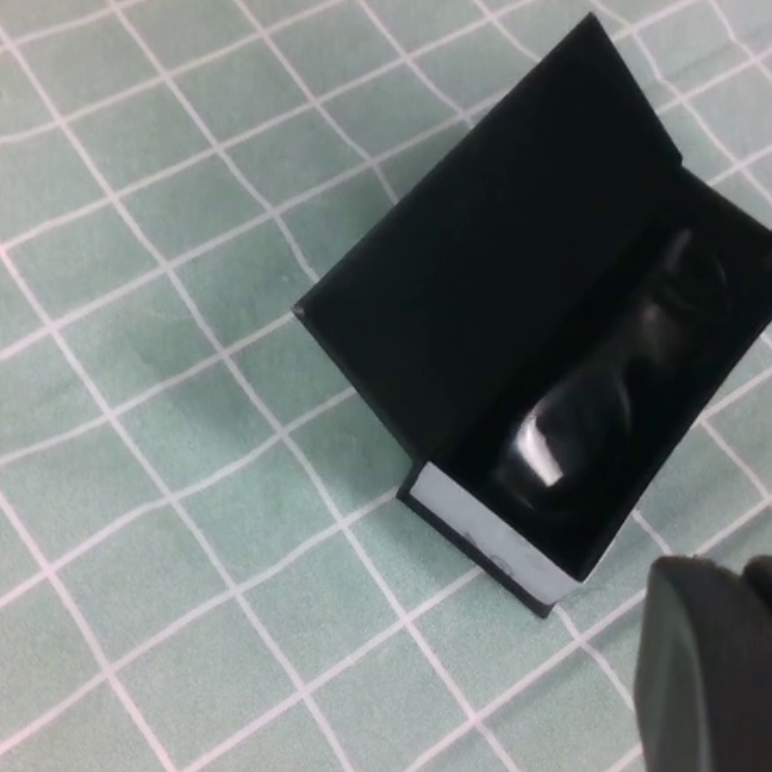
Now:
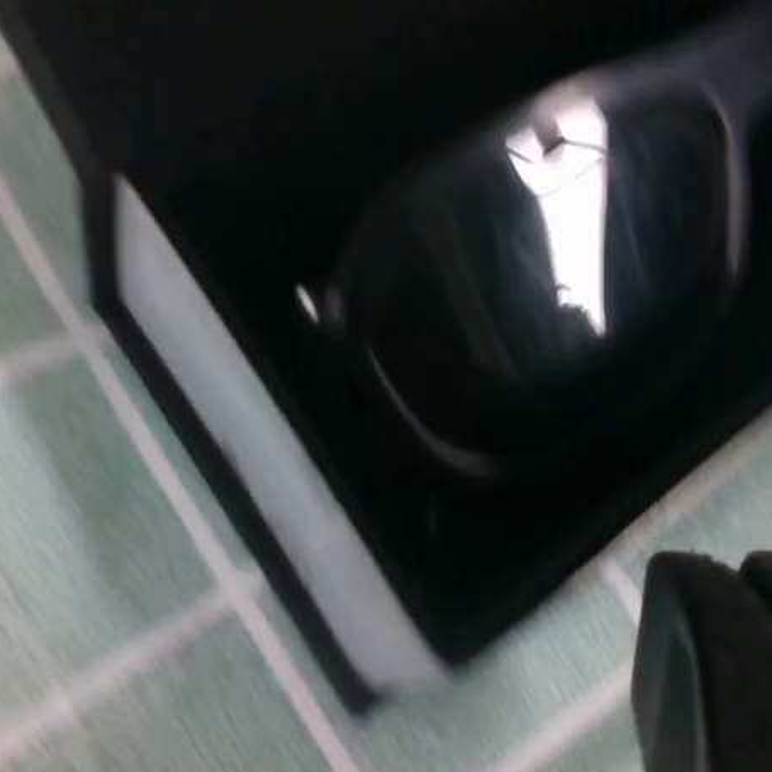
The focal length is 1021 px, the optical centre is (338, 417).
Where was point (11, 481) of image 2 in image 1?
[335, 563]
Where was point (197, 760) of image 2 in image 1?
[417, 673]
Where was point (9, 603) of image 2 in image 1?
[339, 612]
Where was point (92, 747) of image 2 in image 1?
[376, 667]
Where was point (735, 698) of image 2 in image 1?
on the gripper
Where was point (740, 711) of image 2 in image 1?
on the gripper
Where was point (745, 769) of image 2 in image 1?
on the gripper
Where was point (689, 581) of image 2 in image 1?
on the gripper
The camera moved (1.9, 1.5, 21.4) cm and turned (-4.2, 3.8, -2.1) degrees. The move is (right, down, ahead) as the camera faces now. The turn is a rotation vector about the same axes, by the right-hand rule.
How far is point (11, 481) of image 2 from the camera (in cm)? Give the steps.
Same point in image 1: (335, 563)
Lens distortion: small
Corrected for the turn = (335, 563) rotated by (4.2, -3.8, 2.1) degrees = (263, 486)
Parallax in x = 263 - 11 = 252 px
Pixels from centre = 263 - 338 = -75 px
Depth = (focal length * move right - pixels from centre * move ahead) / parallax = (1021 * 1.9 - (-75) * 21.4) / 252 = (1939.9 - (-1605)) / 252 = 3544.9 / 252 = 14.1 cm
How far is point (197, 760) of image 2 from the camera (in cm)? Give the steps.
Same point in image 1: (417, 673)
Lens distortion: small
Corrected for the turn = (417, 673) rotated by (4.2, -3.8, 2.1) degrees = (341, 596)
Parallax in y = 596 - 760 = -164 px
Pixels from centre = 596 - 417 = 179 px
Depth = (focal length * move down - pixels from centre * move ahead) / parallax = (1021 * 1.5 - 179 * 21.4) / (-164) = (1531.5 - 3830.6) / (-164) = -2299.1 / (-164) = 14.0 cm
